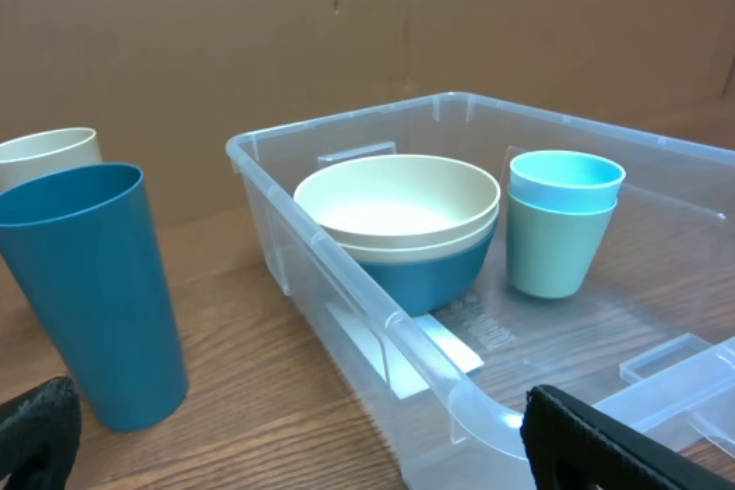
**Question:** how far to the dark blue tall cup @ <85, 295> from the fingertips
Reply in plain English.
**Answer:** The distance separating the dark blue tall cup @ <85, 295> from the fingertips is 19.7 centimeters.

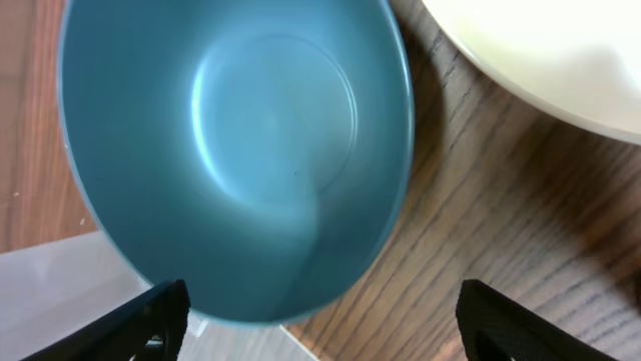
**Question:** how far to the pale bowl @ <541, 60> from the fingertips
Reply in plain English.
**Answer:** The distance separating the pale bowl @ <541, 60> from the fingertips is 12.2 centimeters.

